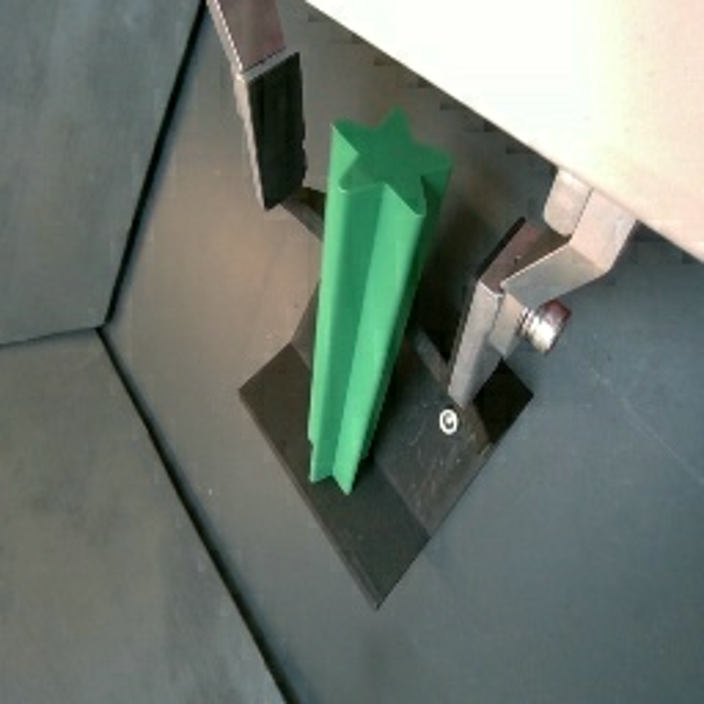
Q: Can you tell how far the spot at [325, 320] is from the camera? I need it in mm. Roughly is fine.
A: 150mm.
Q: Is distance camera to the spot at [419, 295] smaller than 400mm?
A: Yes
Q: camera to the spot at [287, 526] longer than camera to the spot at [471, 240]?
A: Yes
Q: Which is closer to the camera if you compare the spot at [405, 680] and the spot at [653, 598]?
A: The spot at [653, 598] is nearer the lens.
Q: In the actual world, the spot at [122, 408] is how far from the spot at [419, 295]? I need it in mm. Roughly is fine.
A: Just about 278mm.
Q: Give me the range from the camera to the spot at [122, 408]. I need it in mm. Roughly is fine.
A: About 369mm.
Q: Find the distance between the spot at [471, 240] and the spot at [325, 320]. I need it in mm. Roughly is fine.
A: About 98mm, straight-line.
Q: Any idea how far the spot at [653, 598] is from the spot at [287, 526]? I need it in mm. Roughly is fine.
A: 203mm or so.
